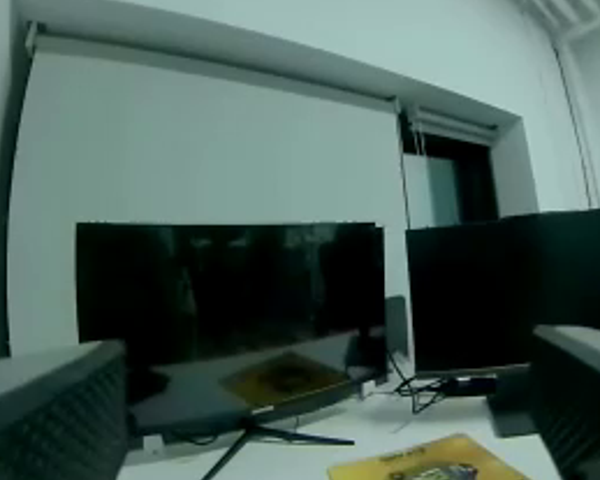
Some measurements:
Which sits further from the lens, the surface at (x=598, y=165) or the surface at (x=318, y=12)? Tell me briefly.
The surface at (x=598, y=165).
Under 80 in from the camera, the surface at (x=480, y=63)?
yep
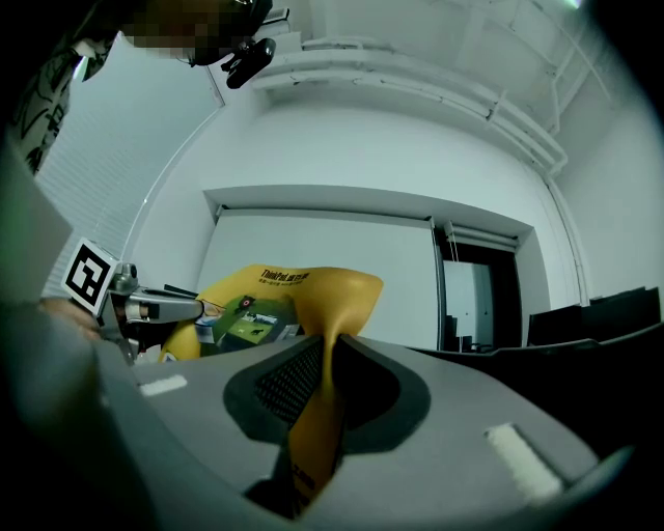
Which sits further from the lens, the surface at (x=253, y=356) or the surface at (x=351, y=119)? Tell me briefly.
The surface at (x=351, y=119).
Under 20 in from the camera, the surface at (x=388, y=154)?
nope
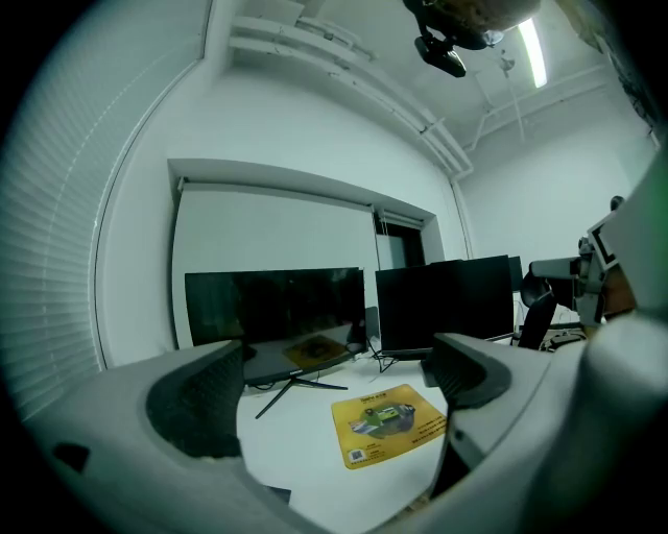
Which sits further from the lens, the surface at (x=373, y=316) or the surface at (x=264, y=345)? Tell me briefly.
The surface at (x=373, y=316).
Under 40 in from the camera, the surface at (x=397, y=388)?
yep
